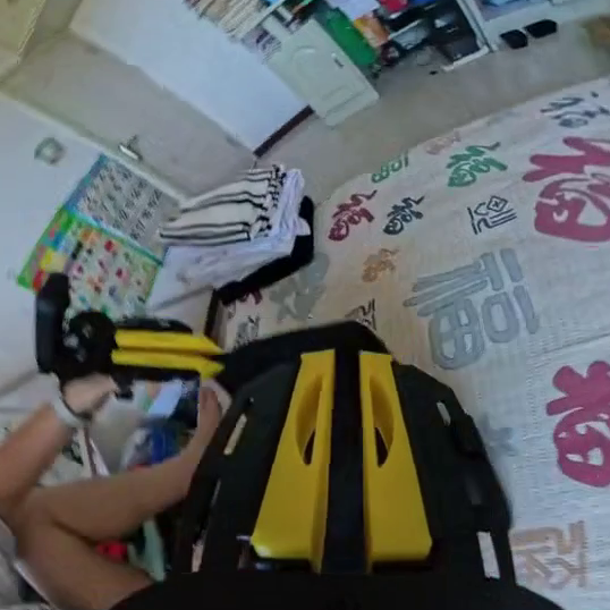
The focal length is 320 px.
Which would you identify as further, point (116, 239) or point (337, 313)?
point (116, 239)

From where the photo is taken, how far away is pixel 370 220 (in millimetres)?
544

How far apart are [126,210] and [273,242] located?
1485 mm

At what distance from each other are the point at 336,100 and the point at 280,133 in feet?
2.858

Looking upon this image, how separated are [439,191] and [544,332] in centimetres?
28.8

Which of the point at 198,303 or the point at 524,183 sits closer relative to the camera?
the point at 524,183

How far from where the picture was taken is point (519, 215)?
0.343m

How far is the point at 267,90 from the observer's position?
7.089 feet

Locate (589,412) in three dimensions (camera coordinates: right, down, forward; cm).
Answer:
(25.3, 8.5, 20.2)

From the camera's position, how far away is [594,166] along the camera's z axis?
291 mm

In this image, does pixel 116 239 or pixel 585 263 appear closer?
pixel 585 263

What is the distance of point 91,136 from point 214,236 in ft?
5.692

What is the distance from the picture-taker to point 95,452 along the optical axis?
101.3 centimetres

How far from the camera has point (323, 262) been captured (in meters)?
0.585

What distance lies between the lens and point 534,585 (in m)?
0.156

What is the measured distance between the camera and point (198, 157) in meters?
2.169

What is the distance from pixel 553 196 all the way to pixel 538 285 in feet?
0.438

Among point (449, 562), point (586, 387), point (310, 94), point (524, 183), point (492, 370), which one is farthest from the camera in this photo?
point (310, 94)

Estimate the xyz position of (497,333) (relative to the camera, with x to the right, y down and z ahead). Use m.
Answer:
(0.205, 0.025, 0.303)

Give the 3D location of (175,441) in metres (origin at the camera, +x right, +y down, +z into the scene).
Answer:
(-0.515, 0.503, 1.110)

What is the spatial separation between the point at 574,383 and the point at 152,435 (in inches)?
50.88

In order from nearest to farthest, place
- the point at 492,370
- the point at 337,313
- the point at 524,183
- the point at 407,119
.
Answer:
the point at 492,370
the point at 524,183
the point at 337,313
the point at 407,119

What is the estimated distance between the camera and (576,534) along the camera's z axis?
0.157 meters
